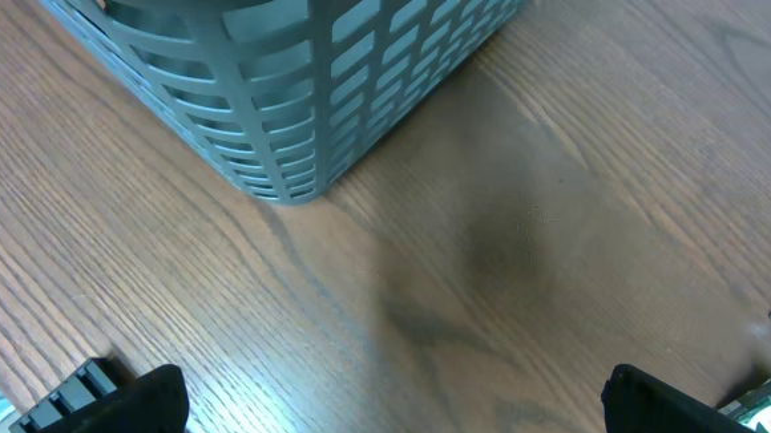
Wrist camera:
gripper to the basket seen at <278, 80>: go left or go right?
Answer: Left.
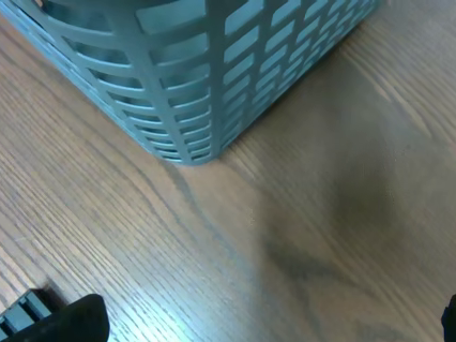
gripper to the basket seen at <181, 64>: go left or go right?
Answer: Left.
